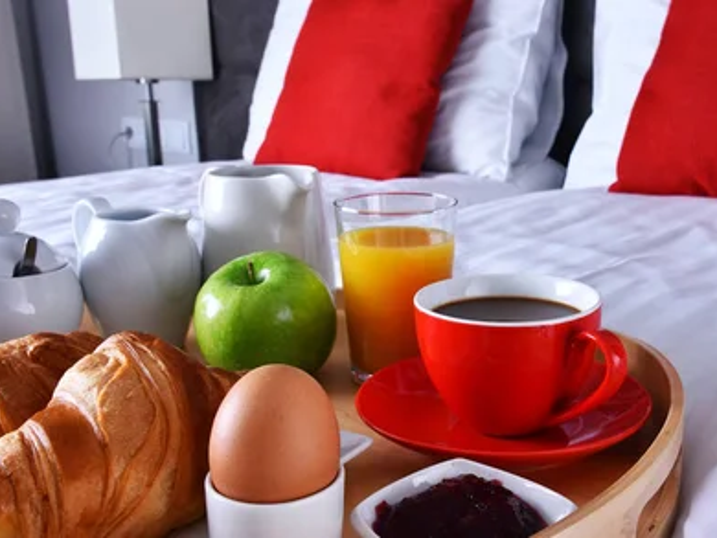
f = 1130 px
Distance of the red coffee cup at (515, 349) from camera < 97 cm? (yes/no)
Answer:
yes
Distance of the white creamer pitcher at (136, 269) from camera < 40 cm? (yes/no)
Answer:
no
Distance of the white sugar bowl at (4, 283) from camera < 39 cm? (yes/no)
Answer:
no
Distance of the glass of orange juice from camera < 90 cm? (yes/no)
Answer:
yes
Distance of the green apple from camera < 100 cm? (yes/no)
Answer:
yes
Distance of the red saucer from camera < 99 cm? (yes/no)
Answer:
yes
